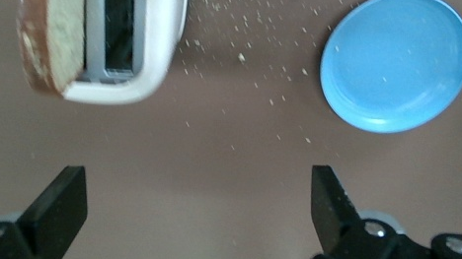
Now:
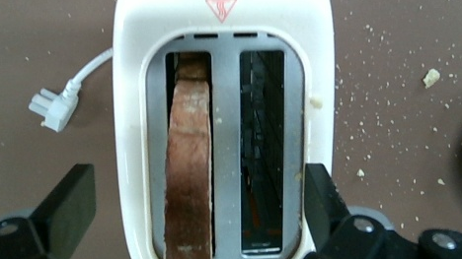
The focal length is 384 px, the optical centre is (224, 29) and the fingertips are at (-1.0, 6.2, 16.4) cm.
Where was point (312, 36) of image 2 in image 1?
out of view
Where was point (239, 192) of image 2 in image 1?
[103, 28]
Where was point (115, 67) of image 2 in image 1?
out of view
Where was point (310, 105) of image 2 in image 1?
out of view
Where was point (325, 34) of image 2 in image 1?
out of view
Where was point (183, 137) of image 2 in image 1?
out of view
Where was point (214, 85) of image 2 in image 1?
out of view
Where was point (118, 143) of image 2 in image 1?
out of view
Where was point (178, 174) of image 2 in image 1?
out of view
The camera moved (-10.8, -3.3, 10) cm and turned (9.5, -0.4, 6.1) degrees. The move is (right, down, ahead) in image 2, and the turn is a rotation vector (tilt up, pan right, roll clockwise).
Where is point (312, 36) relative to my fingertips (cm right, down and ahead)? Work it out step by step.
Same point in image 1: out of view, so can't triangulate
Estimated depth ≈ 21.3 cm
Right of the camera = (x - centre x) · depth / focal length = (312 - 224) · 21.3 / 384 = 4.9 cm
Down from the camera = (y - centre y) · depth / focal length = (36 - 29) · 21.3 / 384 = 0.4 cm
Offset = (right, down, depth) - fingertips = (4.9, 0.4, 21.3) - (-1.0, 6.2, 16.4) = (5.9, -5.8, 4.9) cm
If I closed now, would that point be between the fingertips? no
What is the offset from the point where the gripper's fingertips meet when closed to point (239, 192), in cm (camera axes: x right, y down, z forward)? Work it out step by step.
Same point in image 1: (103, 28)
Lens distortion: small
Without the rotation = (103, 28) rotated by (-9.5, 0.4, -6.1) degrees = (108, 105)
Disparity in x = 108 - 239 = -131 px
Pixels from centre = 108 - 224 = -116 px
Depth = (focal length · move right - pixels from centre · move ahead) / disparity = (384 · (-10.8) - (-116) · 10) / (-131) = (-4147.2 - (-1160)) / (-131) = -2987.2 / (-131) = 22.8 cm
Right of the camera = (x - centre x) · depth / focal length = (239 - 224) · 22.8 / 384 = 0.9 cm
Down from the camera = (y - centre y) · depth / focal length = (192 - 29) · 22.8 / 384 = 9.7 cm
Offset = (right, down, depth) - fingertips = (0.9, 9.7, 22.8) - (-1.0, 6.2, 16.4) = (1.9, 3.5, 6.4) cm
If I closed now, would that point be between the fingertips? no
